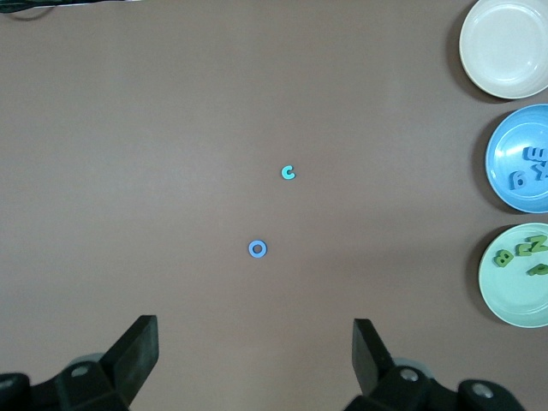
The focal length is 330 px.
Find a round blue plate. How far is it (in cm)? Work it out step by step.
Location: (498, 183)
Opposite edges: (516, 110), (516, 209)
Apparent size = 209 − 110 = 99 px
Real size ≈ 18.1 cm
Distance from the camera = focal length × real size ÷ apparent size = 330 × 18.1 ÷ 99 = 60.3 cm
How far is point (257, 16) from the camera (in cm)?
60.7
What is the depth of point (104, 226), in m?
0.627
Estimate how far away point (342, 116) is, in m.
0.618
